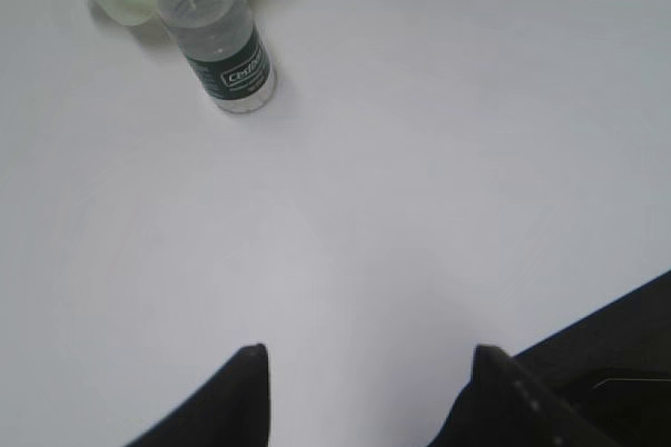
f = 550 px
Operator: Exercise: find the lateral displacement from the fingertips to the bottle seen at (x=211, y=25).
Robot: Left by 10 cm.
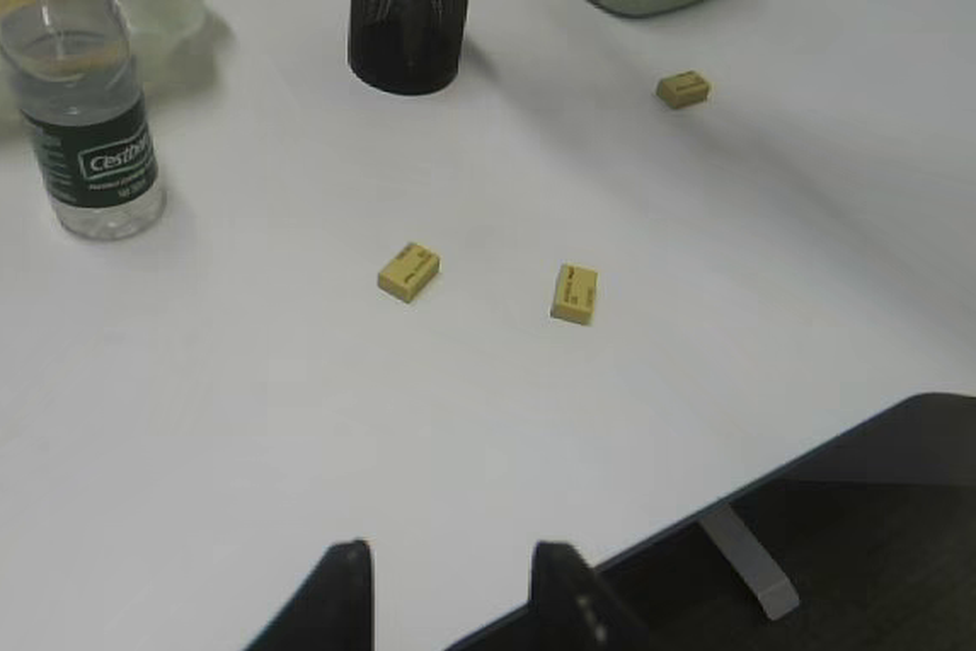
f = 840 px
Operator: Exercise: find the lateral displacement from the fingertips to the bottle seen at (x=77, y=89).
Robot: Left by 17 cm.
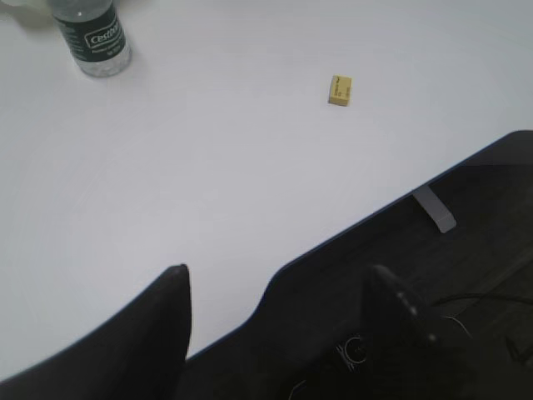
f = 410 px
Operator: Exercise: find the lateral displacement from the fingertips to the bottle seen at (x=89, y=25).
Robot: Left by 17 cm.
